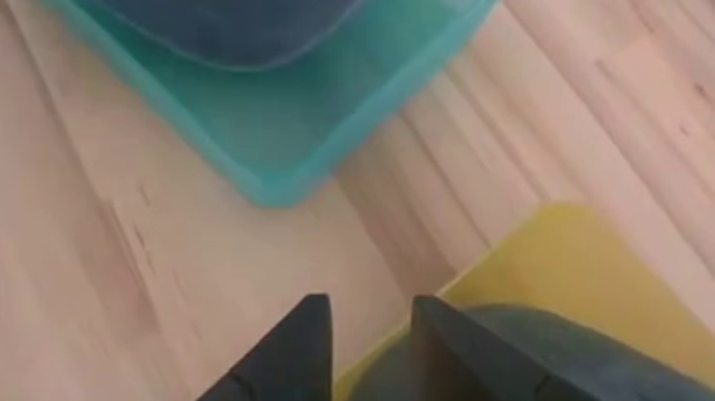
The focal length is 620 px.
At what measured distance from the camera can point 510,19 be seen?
0.37m

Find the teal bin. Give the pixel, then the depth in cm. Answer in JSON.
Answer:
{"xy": [343, 137], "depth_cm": 33.1}

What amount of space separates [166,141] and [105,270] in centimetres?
7.5

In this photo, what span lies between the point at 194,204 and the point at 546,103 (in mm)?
202

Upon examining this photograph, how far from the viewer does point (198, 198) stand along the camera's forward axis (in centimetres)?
31.3

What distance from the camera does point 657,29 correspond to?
0.38 meters

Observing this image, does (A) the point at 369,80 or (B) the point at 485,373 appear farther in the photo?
(A) the point at 369,80

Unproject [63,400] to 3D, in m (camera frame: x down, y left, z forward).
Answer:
(0.092, 0.135, 0.273)

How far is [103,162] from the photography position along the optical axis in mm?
315

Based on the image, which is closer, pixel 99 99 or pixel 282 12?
pixel 282 12

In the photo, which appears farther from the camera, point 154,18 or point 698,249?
point 698,249

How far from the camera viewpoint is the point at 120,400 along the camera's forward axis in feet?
0.90

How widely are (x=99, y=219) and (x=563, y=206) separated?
0.24 meters

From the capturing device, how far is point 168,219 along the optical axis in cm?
30.8

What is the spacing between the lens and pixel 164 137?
324 millimetres

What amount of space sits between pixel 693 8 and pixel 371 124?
21.7cm

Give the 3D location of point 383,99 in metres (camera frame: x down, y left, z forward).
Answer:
(-0.055, -0.013, 0.341)

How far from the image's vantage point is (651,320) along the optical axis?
31.6cm
